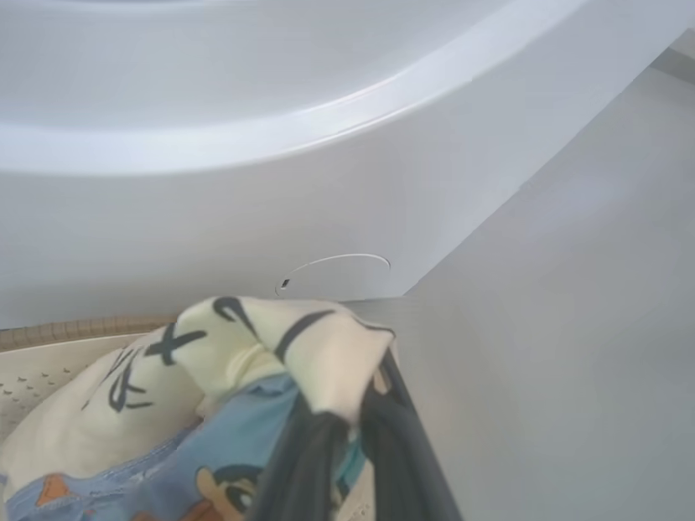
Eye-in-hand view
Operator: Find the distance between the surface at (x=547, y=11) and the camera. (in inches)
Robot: 7.1in
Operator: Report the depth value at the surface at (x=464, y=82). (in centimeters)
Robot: 20.3cm
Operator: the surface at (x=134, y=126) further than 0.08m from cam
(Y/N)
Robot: Y
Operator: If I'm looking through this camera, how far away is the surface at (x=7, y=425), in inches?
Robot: 9.9in
